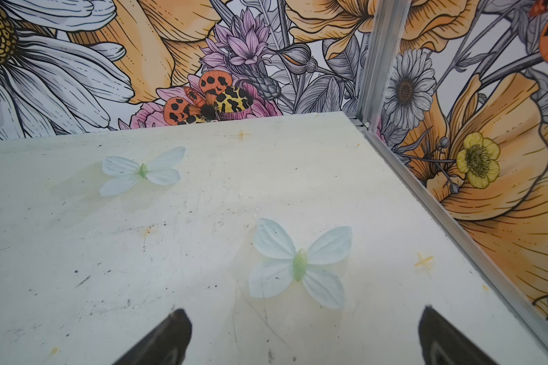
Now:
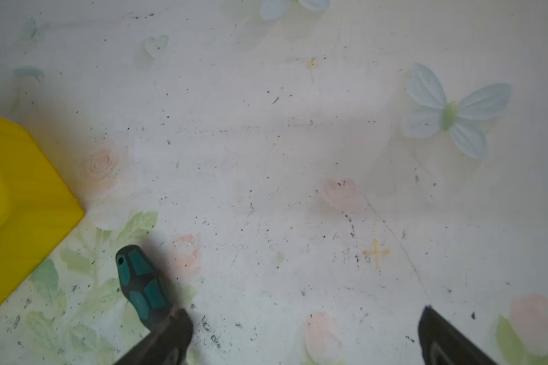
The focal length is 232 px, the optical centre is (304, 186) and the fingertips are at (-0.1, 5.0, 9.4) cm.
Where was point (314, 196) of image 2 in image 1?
out of view
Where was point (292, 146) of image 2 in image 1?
[84, 350]
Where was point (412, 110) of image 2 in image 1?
[260, 266]
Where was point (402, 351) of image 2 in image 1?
out of view
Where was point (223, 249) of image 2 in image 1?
out of view
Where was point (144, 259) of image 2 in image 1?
out of view
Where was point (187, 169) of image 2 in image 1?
out of view
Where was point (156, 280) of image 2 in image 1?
out of view
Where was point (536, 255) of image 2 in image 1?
out of view
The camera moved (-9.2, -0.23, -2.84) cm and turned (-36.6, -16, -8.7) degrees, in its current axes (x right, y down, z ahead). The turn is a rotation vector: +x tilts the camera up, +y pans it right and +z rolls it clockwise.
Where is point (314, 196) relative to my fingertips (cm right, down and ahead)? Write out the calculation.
In image 1: out of view, so can't triangulate
Depth by eye: about 24.1 cm
Right of the camera = (x - centre x) * depth / focal length = (314 - 304) * 24.1 / 232 = 1.0 cm
Down from the camera = (y - centre y) * depth / focal length = (196 - 186) * 24.1 / 232 = 1.0 cm
Offset = (right, down, depth) - fingertips = (1.0, 1.0, 24.1) - (-0.1, 5.0, 9.4) = (1.1, -4.0, 14.7) cm
Between the fingers? no
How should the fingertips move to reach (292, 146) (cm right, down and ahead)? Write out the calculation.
In image 1: (84, 350)
Lens distortion: small
Corrected for the turn = (84, 350) rotated by (36.6, 16, 8.7) degrees = (198, 150)
Parallax in x = 198 - 292 = -94 px
Pixels from centre = 198 - 304 = -106 px
Depth = (focal length * move right - pixels from centre * move ahead) / parallax = (232 * (-9.2) - (-106) * (-2.84)) / (-94) = (-2134.4 - 301.04) / (-94) = -2435.44 / (-94) = 25.9 cm
Right of the camera: about -1.3 cm
Down from the camera: about -4.2 cm
Offset = (right, down, depth) - fingertips = (-1.3, -4.2, 25.9) - (-0.1, 5.0, 9.4) = (-1.2, -9.2, 16.5) cm
Between the fingers? no
